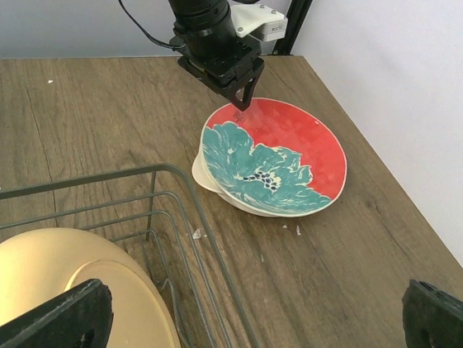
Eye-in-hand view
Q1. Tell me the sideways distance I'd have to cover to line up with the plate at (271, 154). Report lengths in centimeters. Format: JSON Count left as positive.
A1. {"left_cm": -2.2}

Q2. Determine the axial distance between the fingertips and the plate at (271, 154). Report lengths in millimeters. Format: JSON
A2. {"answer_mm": 377}

